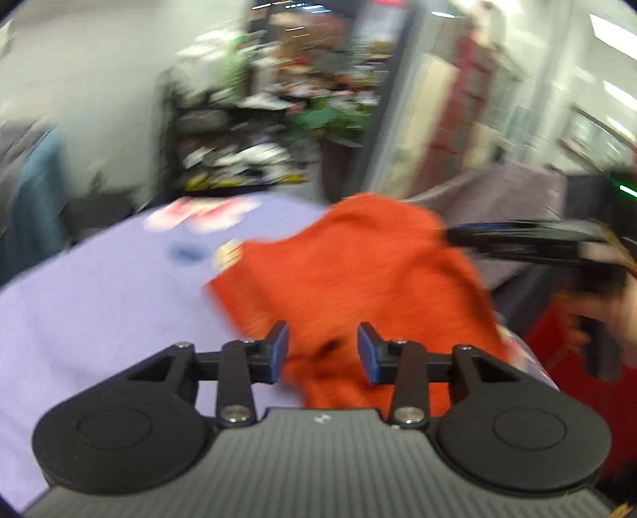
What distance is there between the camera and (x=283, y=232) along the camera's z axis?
15.25 inches

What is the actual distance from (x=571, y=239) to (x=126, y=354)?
386 millimetres

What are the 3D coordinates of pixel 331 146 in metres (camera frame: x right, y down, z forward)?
(0.078, -0.867, 2.198)

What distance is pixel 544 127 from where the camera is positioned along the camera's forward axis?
2151mm

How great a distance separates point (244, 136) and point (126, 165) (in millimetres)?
661

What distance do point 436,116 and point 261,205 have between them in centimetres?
192.4

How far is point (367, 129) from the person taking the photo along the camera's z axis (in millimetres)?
1827

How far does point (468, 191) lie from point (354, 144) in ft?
3.291

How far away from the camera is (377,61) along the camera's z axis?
3.379m

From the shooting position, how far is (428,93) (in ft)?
5.533

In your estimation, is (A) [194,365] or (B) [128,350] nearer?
(A) [194,365]

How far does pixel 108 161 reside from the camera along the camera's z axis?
0.979 m

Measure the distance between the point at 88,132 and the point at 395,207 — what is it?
1.224 meters

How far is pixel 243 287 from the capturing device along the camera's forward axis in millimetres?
280

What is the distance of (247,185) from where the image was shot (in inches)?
27.15

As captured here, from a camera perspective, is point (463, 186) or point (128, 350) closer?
point (128, 350)

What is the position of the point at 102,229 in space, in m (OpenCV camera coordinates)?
(-0.672, -0.091, 0.736)

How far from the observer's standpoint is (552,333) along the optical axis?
1.837 ft

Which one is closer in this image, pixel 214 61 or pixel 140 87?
pixel 214 61

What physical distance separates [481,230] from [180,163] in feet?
2.426

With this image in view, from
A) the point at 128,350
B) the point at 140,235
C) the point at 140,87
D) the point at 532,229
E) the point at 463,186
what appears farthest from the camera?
the point at 463,186

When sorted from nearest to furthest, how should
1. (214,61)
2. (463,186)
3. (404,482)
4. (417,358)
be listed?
(404,482)
(417,358)
(214,61)
(463,186)

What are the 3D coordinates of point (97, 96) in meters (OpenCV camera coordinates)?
(-0.878, -0.638, 0.787)
